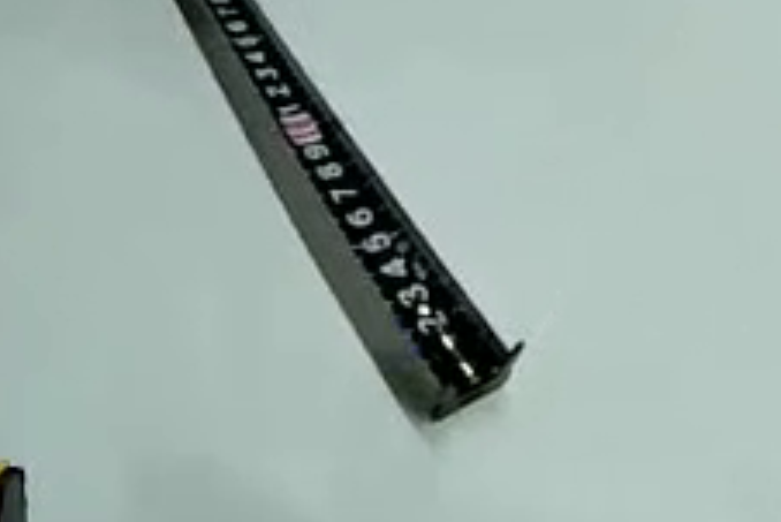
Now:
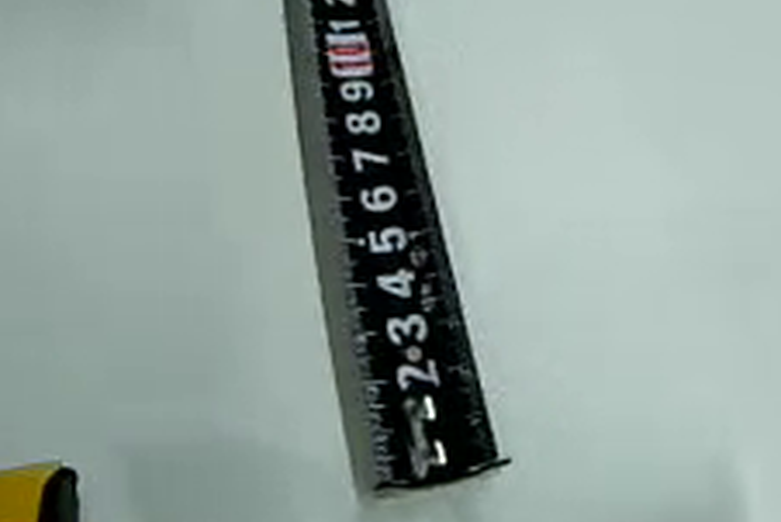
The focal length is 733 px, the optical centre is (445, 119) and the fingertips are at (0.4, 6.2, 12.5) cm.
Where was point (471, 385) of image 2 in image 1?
[474, 314]
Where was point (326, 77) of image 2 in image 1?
[292, 145]
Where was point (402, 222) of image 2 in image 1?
[383, 229]
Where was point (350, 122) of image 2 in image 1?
[320, 172]
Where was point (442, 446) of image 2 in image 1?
[467, 364]
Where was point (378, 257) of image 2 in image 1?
[374, 254]
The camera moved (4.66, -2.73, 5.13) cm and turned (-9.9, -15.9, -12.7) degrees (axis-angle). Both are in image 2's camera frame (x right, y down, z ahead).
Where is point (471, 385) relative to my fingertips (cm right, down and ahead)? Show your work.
In image 1: (474, 314)
Lens distortion: small
Corrected for the turn = (474, 314) rotated by (9.9, 15.9, 12.7) degrees = (649, 213)
Parallax in x = 649 − 471 = 178 px
Pixels from centre = 649 − 445 = 204 px
Depth = (focal length × move right − pixels from centre × move ahead) ÷ parallax = (733 × 4.66 − 204 × 5.13) ÷ 178 = (3415.78 − 1046.52) ÷ 178 = 2369.26 ÷ 178 = 13.3 cm
Right of the camera ≈ 0.5 cm
Down from the camera ≈ 5.1 cm
From the fingertips = (right, down, depth) − fingertips = (0.5, 5.1, 13.3) − (0.4, 6.2, 12.5) = (0.1, -1.1, 0.8) cm
If I closed now, would that point be between the fingertips? maybe
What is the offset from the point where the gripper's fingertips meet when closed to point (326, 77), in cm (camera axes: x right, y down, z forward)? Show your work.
In image 1: (292, 145)
Lens distortion: small
Corrected for the turn = (292, 145) rotated by (9.9, 15.9, 12.7) degrees = (508, 7)
Parallax in x = 508 − 326 = 182 px
Pixels from centre = 508 − 445 = 63 px
Depth = (focal length × move right − pixels from centre × move ahead) ÷ parallax = (733 × 4.66 − 63 × 5.13) ÷ 182 = (3415.78 − 323.19) ÷ 182 = 3092.59 ÷ 182 = 17.0 cm
Right of the camera = (x − centre x) × depth ÷ focal length = (326 − 445) × 17.0 ÷ 733 = -2.8 cm
Down from the camera = (y − centre y) × depth ÷ focal length = (77 − 119) × 17.0 ÷ 733 = -1.0 cm
From the fingertips = (right, down, depth) − fingertips = (-2.8, -1.0, 17.0) − (0.4, 6.2, 12.5) = (-3.2, -7.2, 4.5) cm
If I closed now, would that point be between the fingertips? no
